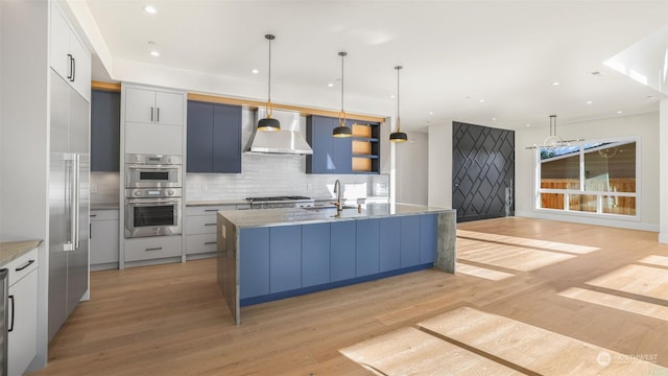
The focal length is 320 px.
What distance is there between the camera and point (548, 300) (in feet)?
10.8

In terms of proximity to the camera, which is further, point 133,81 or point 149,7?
point 133,81

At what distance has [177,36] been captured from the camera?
12.1 feet

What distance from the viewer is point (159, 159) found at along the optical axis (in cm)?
459

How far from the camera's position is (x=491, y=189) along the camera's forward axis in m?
9.96

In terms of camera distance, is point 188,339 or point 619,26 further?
point 619,26

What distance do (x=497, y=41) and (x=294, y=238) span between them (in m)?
3.31

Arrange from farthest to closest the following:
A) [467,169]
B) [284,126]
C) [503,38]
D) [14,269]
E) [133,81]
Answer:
[467,169] → [284,126] → [133,81] → [503,38] → [14,269]

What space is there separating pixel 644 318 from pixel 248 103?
5.60 metres

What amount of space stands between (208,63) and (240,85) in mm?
723

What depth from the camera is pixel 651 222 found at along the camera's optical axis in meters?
7.88

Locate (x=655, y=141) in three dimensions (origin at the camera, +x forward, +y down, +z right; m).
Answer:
(7.75, -1.13, 7.85)

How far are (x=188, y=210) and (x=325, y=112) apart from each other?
2.98 m

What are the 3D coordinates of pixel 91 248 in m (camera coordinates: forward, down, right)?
(4.21, 0.80, -3.22)

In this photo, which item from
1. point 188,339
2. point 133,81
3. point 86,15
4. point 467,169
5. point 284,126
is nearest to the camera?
point 188,339

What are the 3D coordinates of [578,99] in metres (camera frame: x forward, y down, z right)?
(6.57, -1.82, 5.06)

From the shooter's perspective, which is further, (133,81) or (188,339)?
(133,81)

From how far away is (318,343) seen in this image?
7.91 ft

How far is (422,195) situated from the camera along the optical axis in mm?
10680

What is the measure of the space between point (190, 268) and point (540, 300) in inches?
168

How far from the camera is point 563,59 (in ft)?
14.3

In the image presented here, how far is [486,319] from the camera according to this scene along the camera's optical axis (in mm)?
2828

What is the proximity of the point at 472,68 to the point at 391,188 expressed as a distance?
9.27 ft
